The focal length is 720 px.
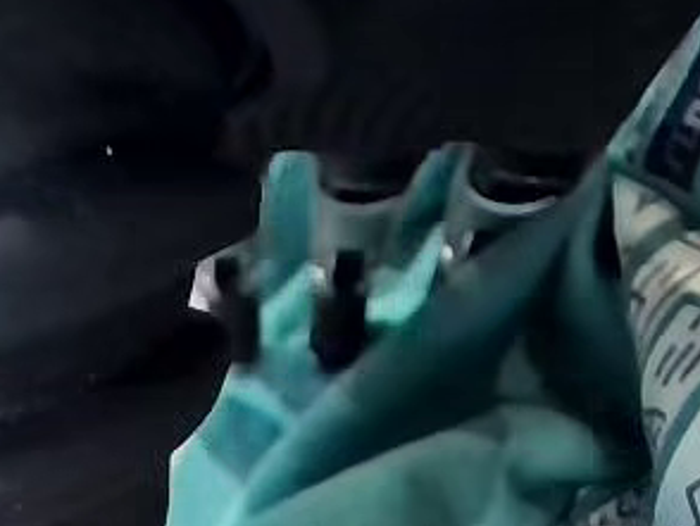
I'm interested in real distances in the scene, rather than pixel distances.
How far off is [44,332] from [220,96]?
0.077 feet

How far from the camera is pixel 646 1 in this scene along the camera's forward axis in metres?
0.07

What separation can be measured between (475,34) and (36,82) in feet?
0.13

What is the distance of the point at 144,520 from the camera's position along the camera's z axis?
0.06 metres

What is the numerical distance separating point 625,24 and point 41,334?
0.06 metres

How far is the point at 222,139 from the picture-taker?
6.2cm

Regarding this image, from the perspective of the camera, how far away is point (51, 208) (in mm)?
50

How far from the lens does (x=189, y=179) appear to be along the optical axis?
5.8cm

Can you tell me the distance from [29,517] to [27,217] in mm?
24

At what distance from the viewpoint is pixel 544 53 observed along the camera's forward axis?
0.07 meters

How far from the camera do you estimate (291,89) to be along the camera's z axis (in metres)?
0.07

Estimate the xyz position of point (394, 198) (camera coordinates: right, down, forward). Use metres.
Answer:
(0.007, -0.011, 0.128)

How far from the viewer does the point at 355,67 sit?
0.222 feet

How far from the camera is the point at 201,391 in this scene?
62 millimetres

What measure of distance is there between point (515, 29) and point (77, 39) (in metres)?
0.04

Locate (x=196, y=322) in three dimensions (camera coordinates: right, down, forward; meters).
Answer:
(-0.014, 0.006, 0.066)

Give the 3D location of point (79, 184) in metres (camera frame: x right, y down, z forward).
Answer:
(-0.019, -0.006, 0.051)
